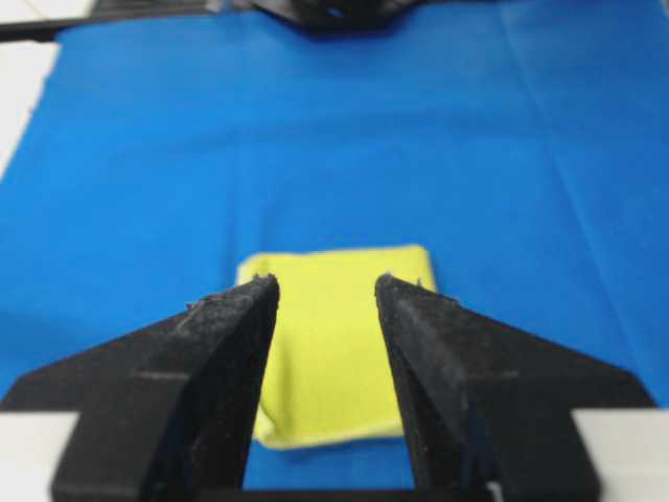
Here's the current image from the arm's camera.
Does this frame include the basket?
No.
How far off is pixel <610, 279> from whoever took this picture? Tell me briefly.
It's 50.7 cm away.
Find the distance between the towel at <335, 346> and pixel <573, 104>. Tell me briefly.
Estimated: 36.7 cm.
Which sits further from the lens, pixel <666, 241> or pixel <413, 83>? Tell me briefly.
It's pixel <413, 83>.
